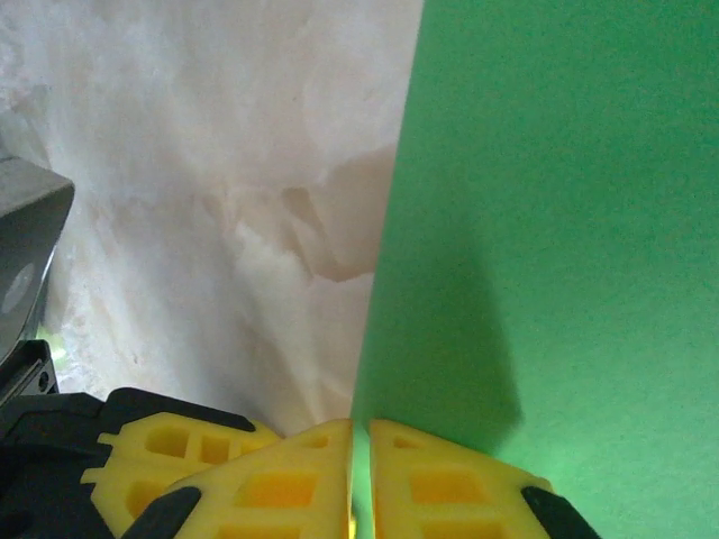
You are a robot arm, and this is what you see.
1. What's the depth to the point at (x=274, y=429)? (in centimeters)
13.4 centimeters
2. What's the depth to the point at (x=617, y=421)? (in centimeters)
6.6 centimeters
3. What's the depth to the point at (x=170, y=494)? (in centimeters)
6.2 centimeters
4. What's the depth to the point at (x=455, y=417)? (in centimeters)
8.5 centimeters
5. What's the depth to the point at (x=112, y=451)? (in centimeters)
10.1 centimeters
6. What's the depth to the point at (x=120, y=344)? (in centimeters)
20.9 centimeters
